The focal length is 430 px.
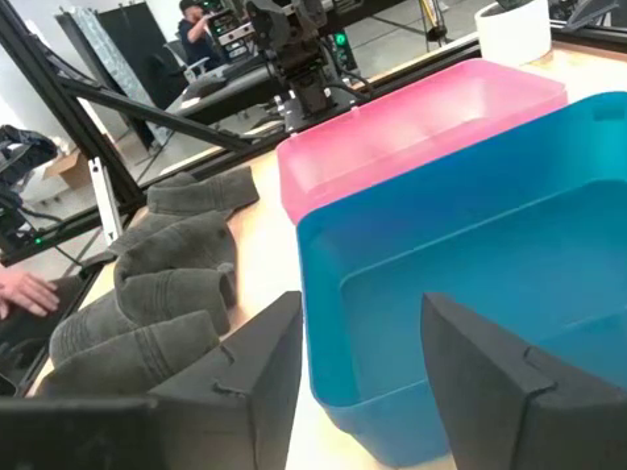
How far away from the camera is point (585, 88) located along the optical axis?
46.4cm

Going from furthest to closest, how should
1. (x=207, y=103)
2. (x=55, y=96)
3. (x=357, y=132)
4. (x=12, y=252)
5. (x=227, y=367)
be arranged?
(x=207, y=103) → (x=12, y=252) → (x=55, y=96) → (x=357, y=132) → (x=227, y=367)

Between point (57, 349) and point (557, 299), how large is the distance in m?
0.416

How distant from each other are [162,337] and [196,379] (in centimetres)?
26.5

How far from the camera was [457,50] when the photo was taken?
0.727 m

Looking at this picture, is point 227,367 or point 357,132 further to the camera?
point 357,132

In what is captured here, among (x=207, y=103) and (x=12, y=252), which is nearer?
(x=12, y=252)

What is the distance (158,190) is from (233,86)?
0.568 metres

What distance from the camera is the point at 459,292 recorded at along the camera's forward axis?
291mm

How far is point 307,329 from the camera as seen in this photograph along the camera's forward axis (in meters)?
0.222

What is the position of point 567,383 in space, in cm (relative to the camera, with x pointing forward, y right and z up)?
(6.2, 3.8, -2.2)

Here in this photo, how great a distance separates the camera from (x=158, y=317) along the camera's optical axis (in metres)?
0.354

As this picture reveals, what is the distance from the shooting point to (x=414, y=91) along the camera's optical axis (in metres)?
0.503

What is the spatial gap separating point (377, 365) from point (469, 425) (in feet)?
0.652

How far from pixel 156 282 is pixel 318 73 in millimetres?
460

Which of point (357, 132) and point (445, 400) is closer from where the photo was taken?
point (445, 400)

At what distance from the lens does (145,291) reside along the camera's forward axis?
363mm

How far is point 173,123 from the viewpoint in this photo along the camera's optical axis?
70.2cm

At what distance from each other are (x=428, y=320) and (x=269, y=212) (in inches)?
17.04

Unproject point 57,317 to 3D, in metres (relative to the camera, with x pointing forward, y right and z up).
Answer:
(0.537, -0.318, -0.103)

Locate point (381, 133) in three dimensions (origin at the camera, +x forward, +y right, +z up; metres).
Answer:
(0.517, 0.083, 0.123)

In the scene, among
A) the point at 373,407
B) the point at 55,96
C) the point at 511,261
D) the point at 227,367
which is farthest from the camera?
the point at 55,96

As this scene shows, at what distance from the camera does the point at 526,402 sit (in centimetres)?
6.1
